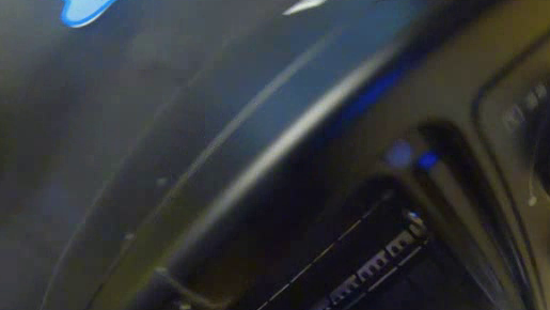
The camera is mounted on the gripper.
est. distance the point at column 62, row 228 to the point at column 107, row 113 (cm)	18.0
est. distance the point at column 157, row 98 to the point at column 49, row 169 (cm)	16.2
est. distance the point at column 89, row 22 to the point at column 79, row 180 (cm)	21.0
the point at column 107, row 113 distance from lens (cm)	35.0
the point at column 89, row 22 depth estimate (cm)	31.8
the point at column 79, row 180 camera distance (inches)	14.3
